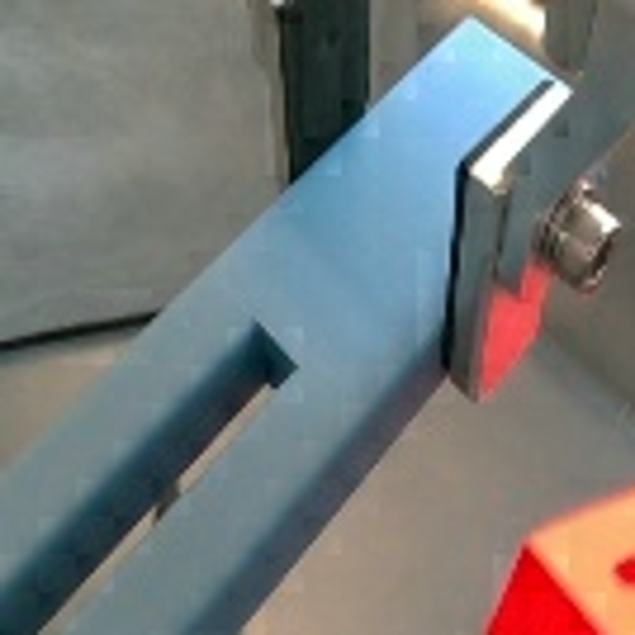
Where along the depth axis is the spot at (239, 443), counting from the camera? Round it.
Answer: 7 in
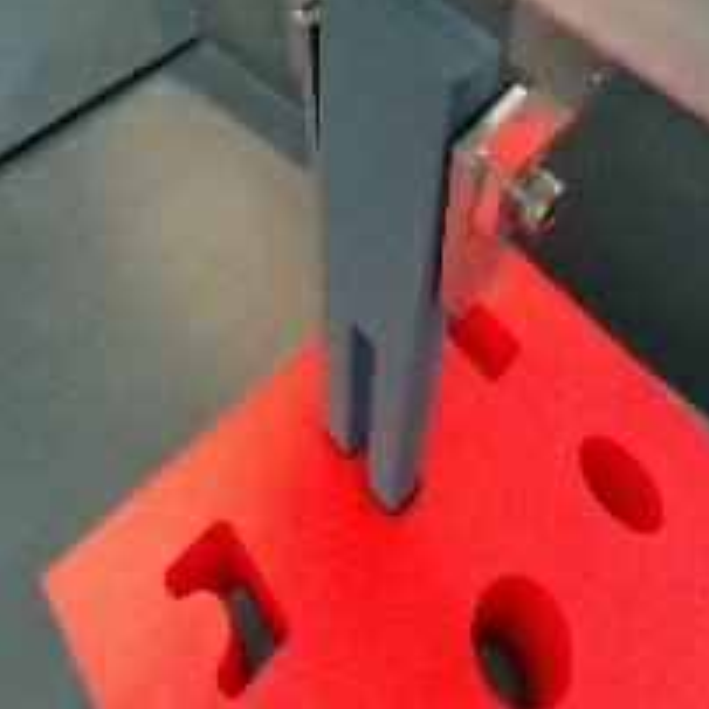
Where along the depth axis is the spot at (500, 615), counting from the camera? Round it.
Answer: 9 in
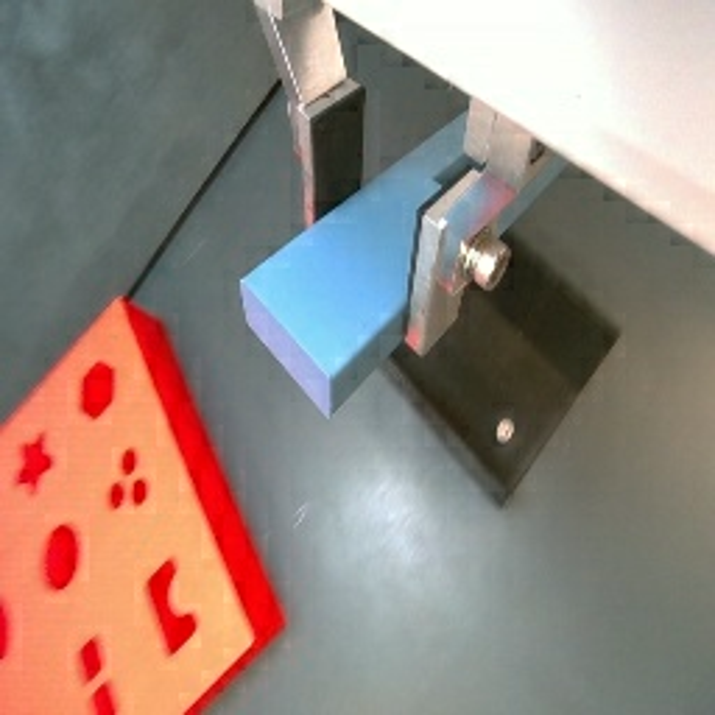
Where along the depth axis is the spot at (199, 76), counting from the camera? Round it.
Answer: 15 in
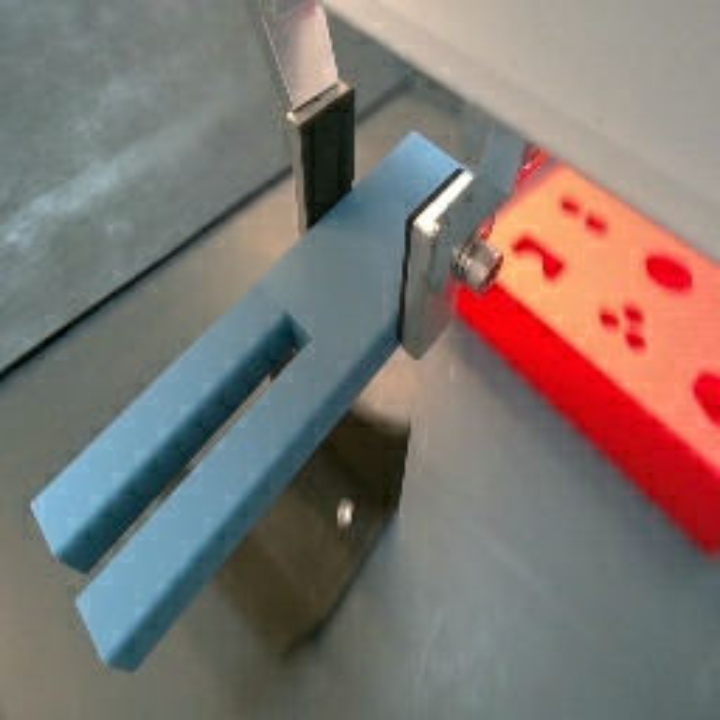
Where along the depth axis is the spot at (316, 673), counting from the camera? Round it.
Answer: 10 in
